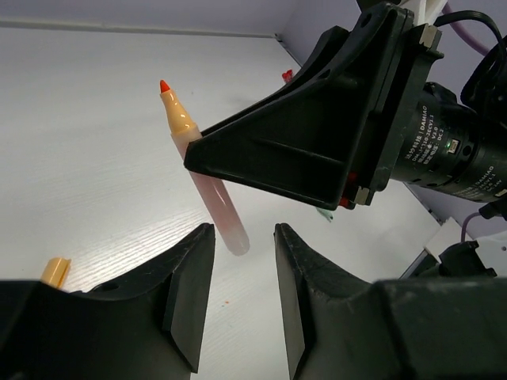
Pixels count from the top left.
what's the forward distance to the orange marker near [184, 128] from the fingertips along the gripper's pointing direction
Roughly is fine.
5 cm.

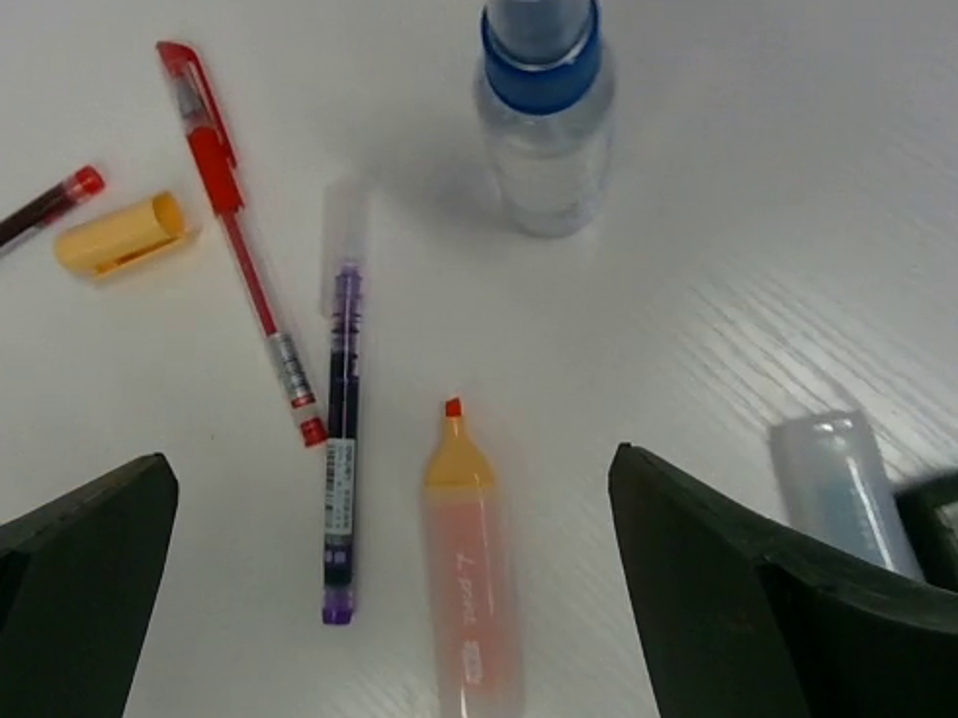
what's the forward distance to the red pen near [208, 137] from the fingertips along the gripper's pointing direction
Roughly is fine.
14 cm.

